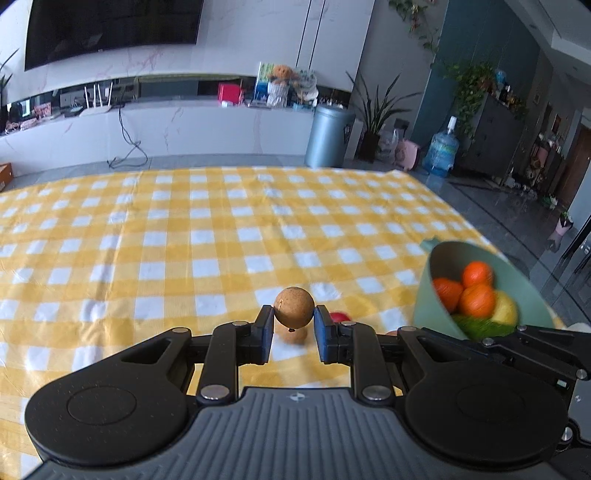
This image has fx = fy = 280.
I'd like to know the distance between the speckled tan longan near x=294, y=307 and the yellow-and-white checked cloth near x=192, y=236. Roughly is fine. 23 cm
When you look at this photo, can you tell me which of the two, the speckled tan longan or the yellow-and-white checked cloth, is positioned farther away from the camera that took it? The yellow-and-white checked cloth
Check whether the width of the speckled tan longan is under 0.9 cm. No
